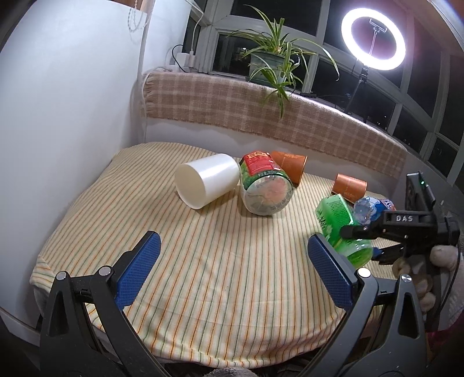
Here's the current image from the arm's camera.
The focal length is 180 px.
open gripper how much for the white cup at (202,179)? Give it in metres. 0.066 m
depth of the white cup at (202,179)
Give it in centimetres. 24.8 cm
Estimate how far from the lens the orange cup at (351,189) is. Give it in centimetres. 37.0 cm
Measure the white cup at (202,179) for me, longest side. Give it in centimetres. 11.5 cm
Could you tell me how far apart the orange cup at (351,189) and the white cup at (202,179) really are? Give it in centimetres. 35.9 cm
